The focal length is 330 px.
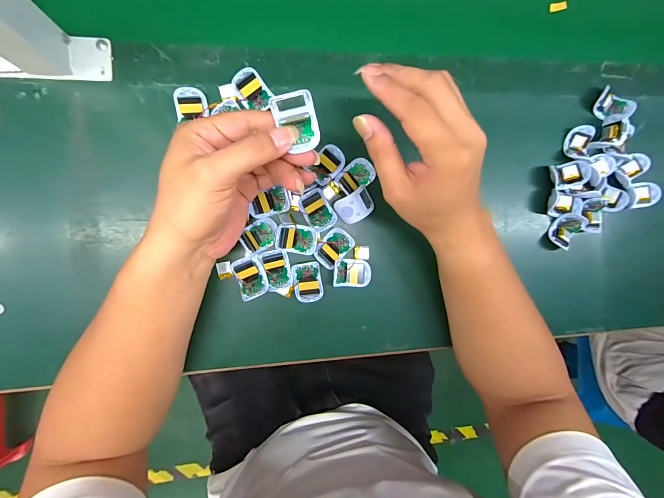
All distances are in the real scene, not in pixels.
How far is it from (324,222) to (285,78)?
0.507 ft

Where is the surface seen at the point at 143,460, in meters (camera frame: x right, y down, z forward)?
(-0.182, 0.204, 0.314)

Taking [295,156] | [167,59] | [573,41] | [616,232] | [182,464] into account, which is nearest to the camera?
[295,156]

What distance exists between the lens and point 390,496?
284 millimetres

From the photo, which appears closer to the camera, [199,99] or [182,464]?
[199,99]

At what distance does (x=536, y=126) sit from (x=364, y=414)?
433 millimetres

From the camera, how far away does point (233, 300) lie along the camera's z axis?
35.7 cm

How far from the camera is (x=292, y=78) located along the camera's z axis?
1.113 feet

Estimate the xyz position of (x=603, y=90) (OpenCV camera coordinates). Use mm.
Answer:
(323, -189, 388)

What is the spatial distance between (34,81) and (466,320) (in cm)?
48.0

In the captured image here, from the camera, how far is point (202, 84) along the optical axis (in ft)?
1.07

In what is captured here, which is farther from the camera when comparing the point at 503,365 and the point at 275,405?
the point at 275,405

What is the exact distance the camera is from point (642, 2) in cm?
56.6

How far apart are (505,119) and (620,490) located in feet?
1.19

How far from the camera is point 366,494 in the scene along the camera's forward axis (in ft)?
0.95

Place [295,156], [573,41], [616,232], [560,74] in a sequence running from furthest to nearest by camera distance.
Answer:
[573,41]
[616,232]
[560,74]
[295,156]

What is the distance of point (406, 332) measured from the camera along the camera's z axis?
37.7 centimetres

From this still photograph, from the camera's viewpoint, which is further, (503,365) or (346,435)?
(346,435)

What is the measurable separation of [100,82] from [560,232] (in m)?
0.52

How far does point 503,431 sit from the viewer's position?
0.35 meters

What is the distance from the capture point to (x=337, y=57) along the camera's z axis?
1.129 feet

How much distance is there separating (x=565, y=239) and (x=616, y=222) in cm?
13.1

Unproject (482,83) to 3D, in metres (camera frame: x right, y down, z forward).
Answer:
(0.171, -0.189, 0.371)
